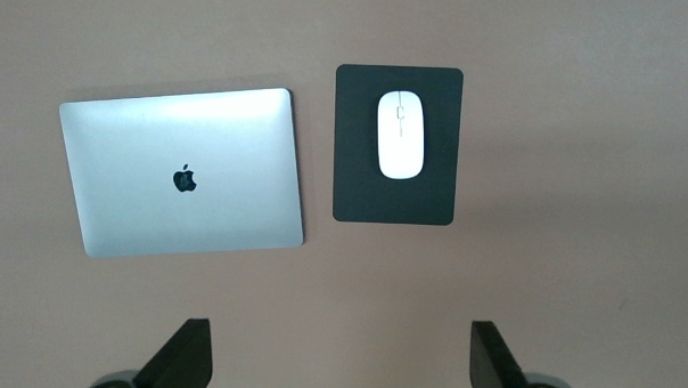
Query: Find the offset of the mouse from the fingertip point, expressed in the gripper frame.
a) right by 5 cm, down by 8 cm, forward by 40 cm
b) right by 5 cm, up by 8 cm, forward by 40 cm
c) left by 5 cm, up by 8 cm, forward by 40 cm
d) left by 5 cm, down by 8 cm, forward by 40 cm
Result: b
